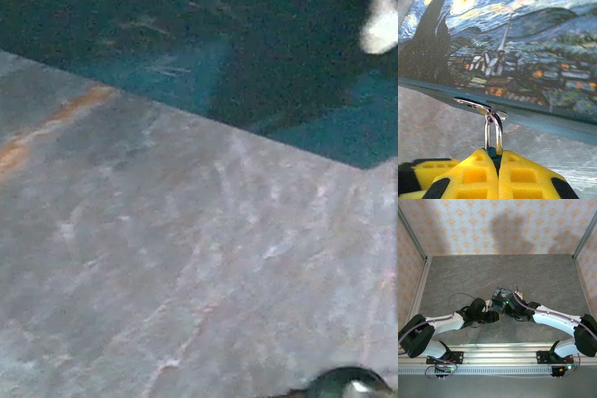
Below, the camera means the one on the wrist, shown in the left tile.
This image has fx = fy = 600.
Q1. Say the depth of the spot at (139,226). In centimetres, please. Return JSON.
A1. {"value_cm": 17.3}

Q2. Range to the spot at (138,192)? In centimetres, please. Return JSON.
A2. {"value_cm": 17.2}

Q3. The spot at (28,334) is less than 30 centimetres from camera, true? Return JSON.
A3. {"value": true}

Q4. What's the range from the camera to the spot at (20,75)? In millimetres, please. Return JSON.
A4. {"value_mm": 139}

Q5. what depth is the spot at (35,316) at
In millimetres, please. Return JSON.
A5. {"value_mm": 144}

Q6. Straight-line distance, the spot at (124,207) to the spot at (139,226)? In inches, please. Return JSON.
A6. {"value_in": 0.3}

